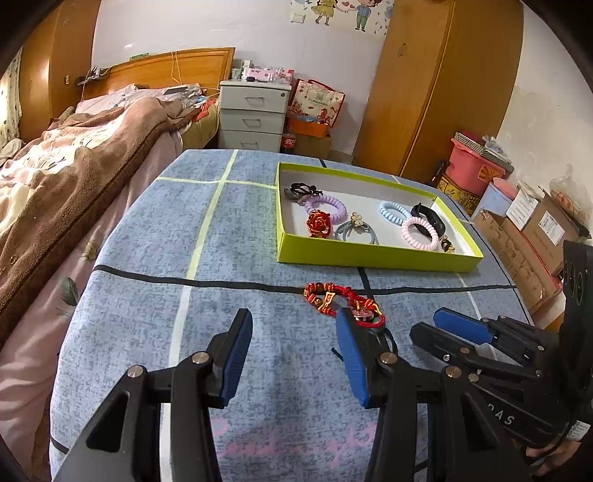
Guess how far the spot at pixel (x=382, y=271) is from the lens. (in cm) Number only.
21.8
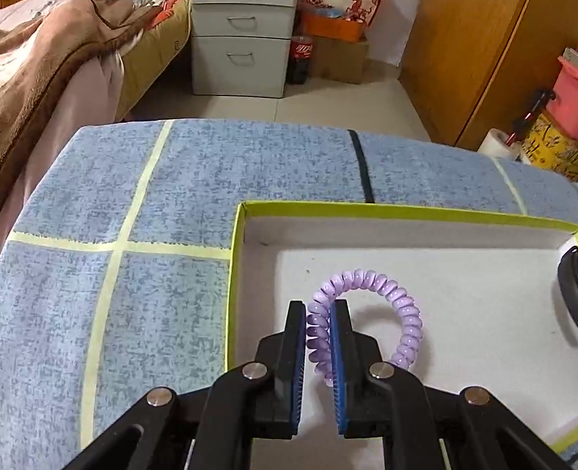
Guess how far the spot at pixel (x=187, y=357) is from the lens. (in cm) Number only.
13.3
